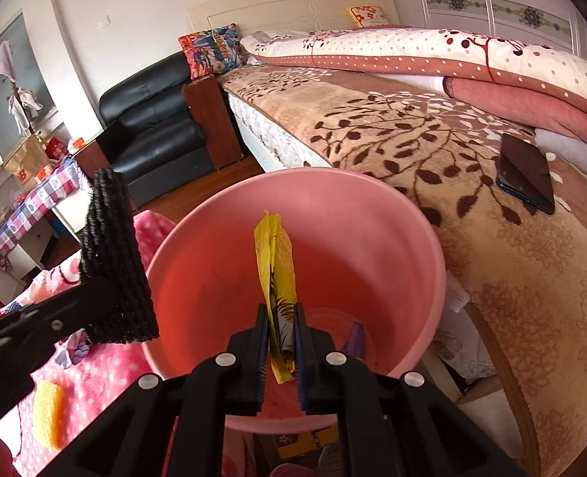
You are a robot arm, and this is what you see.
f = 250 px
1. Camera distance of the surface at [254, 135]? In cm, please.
Its depth is about 90.5 centimeters.
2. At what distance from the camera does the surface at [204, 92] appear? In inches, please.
Roughly 43.0 inches.
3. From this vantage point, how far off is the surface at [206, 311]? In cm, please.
The depth is 24.1 centimeters.
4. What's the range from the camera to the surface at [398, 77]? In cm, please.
It's roughly 45.3 centimeters from the lens.
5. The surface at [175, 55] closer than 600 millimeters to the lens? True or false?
false
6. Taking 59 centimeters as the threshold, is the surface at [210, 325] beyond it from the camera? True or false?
false
